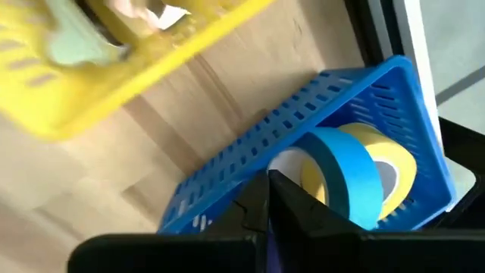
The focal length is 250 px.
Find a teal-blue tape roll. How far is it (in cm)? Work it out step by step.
Location: (341, 155)
Opposite edges: (320, 127), (374, 227)
Span in pixels = √((374 - 320)² + (227 - 127)²) = 114 px
Physical span ≈ 4.9 cm
Depth = focal length × physical span / span in pixels = 250 × 4.9 / 114 = 10.7 cm
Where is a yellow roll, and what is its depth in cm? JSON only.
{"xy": [392, 158], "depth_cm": 12.3}
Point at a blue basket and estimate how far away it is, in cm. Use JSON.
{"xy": [373, 95], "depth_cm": 13.3}
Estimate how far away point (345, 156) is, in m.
0.105
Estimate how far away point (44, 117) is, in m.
0.081
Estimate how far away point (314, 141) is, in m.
0.113
